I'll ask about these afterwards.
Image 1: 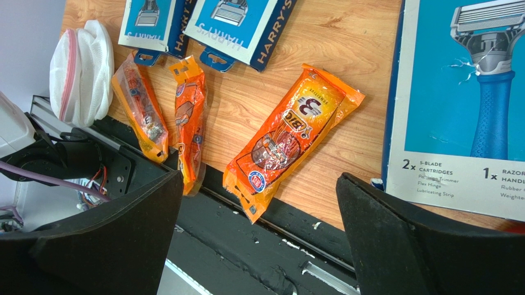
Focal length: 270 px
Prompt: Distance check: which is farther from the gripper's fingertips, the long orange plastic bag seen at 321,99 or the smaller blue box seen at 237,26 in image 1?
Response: smaller blue box

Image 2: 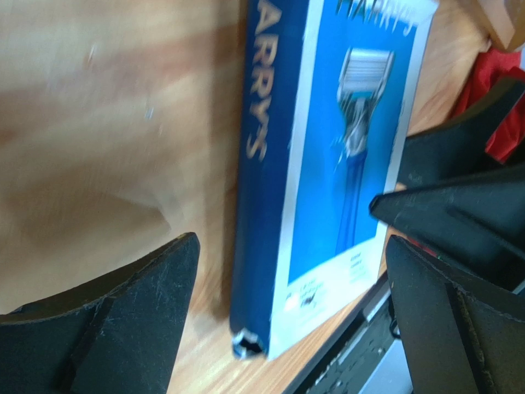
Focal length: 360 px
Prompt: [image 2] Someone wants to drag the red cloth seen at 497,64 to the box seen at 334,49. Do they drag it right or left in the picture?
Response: left

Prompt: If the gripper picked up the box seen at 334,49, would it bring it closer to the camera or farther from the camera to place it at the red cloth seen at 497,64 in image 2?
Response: farther

